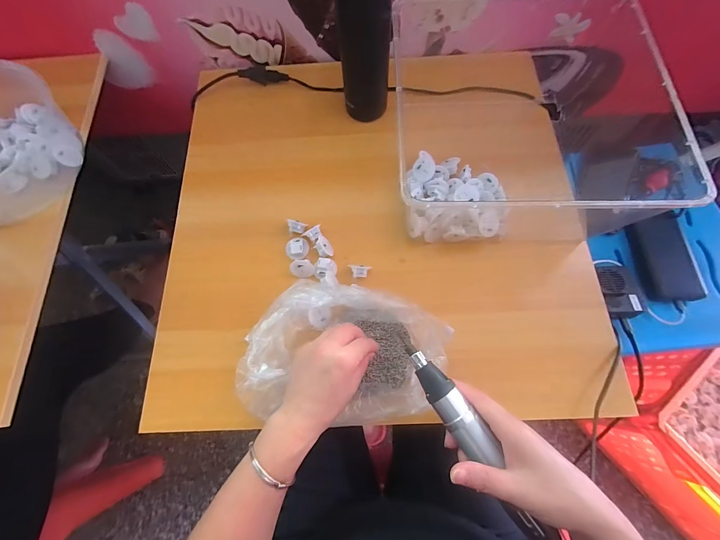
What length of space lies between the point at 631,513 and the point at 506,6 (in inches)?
49.26

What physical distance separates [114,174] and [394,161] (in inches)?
37.17

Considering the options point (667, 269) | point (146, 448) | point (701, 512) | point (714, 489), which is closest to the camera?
point (667, 269)

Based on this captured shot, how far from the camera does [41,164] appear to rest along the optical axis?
1.517ft

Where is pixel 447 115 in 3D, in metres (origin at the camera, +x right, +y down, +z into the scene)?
(0.153, -0.272, 0.544)

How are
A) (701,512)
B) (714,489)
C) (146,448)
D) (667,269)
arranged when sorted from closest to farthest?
(667,269), (714,489), (701,512), (146,448)

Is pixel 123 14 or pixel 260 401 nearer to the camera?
pixel 260 401

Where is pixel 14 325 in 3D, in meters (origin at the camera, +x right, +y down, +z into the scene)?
(-0.437, 0.070, 0.391)

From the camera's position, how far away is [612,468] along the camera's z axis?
2.767 feet

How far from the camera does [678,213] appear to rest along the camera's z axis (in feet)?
1.79

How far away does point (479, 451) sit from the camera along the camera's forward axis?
0.27 m

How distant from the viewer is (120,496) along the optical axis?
72.8 cm

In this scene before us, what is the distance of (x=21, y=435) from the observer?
480 millimetres

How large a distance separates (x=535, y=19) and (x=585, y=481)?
700 millimetres

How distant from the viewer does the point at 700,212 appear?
561mm

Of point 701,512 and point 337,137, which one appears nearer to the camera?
point 337,137

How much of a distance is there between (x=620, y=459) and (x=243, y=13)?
1.28 meters

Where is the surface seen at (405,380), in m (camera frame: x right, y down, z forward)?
(0.055, 0.134, 0.374)

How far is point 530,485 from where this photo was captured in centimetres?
24.3

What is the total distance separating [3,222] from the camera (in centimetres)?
45.2

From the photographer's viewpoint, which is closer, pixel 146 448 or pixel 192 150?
pixel 192 150

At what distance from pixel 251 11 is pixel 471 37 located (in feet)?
1.30

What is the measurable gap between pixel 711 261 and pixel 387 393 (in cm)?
64.5
